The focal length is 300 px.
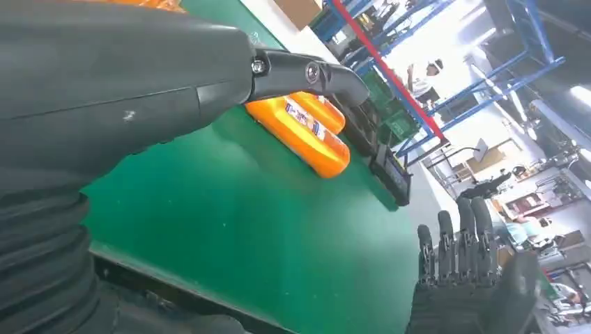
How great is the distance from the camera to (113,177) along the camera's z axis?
277 mm
